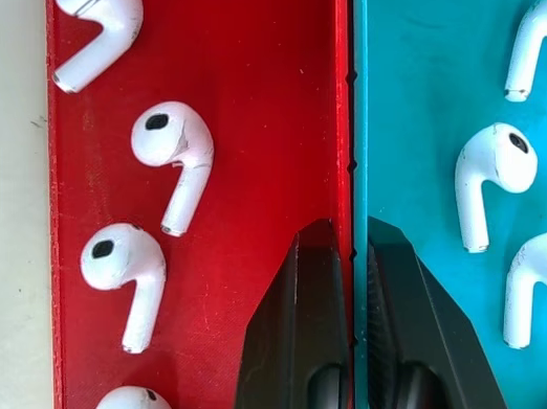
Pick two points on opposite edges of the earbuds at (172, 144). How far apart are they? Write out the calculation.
Actual size ≈ 3.2 cm
Endpoints: (158, 105), (196, 209)
Size in pixels = √((196 − 158)² + (209 − 105)²) = 111 px
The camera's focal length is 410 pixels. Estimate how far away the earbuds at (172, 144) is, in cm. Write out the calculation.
Distance = focal length × actual size / size in pixels = 410 × 3.2 / 111 = 11.8 cm
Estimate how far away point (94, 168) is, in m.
0.127
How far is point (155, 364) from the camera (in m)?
0.127
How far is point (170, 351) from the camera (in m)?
0.128
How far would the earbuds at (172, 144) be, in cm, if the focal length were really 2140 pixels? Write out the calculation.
Distance = focal length × actual size / size in pixels = 2140 × 3.2 / 111 = 61.7 cm
